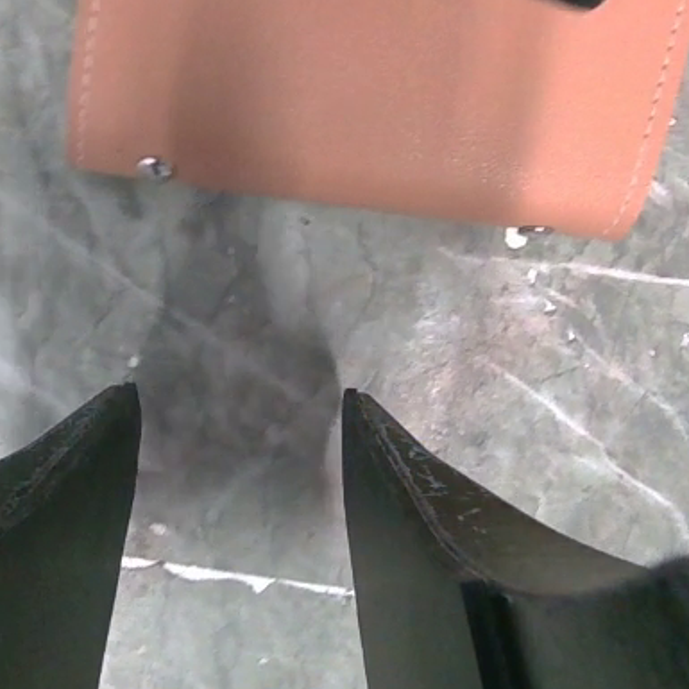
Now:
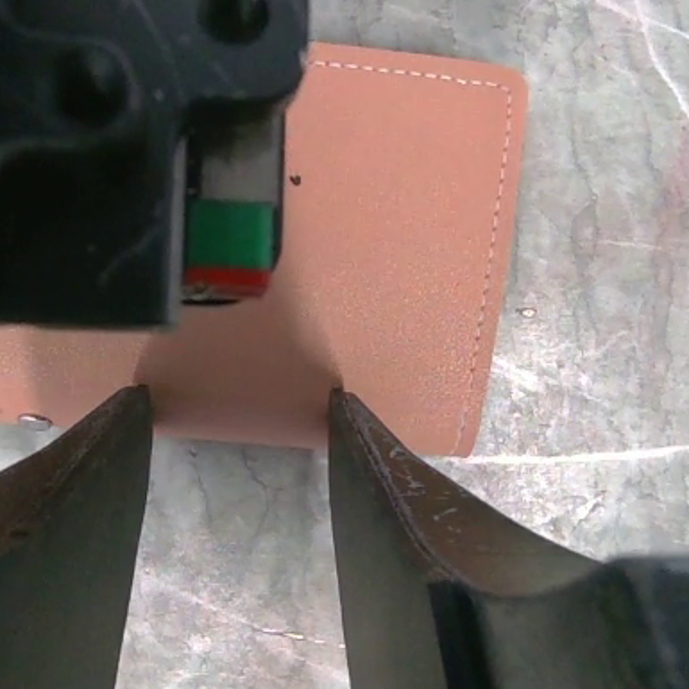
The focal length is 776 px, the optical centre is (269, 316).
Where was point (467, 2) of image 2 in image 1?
out of view
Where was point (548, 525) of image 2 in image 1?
[650, 348]
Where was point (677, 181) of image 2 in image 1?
out of view
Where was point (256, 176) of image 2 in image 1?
moved
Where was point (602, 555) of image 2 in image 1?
out of view
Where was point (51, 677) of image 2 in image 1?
on the gripper
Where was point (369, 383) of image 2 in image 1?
[523, 151]
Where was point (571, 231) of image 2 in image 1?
out of view
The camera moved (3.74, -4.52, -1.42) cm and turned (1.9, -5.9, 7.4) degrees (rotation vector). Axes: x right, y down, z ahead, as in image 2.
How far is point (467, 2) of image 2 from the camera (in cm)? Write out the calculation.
Same point in image 1: out of view, so can't triangulate
Depth by eye ≈ 15.4 cm
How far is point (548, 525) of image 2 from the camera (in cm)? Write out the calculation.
Same point in image 1: (650, 348)
Lens distortion: small
Corrected for the turn = (650, 348) rotated by (-1.9, 5.9, -7.4) degrees = (758, 319)
Shift in x = 758 - 548 = 210 px
Pixels from centre = 758 - 269 = 489 px
Depth = (focal length × move right - pixels from centre × move ahead) / shift = (776 × 3.74 - 489 × (-1.42)) / 210 = (2902.24 - (-694.38)) / 210 = 3596.62 / 210 = 17.1 cm
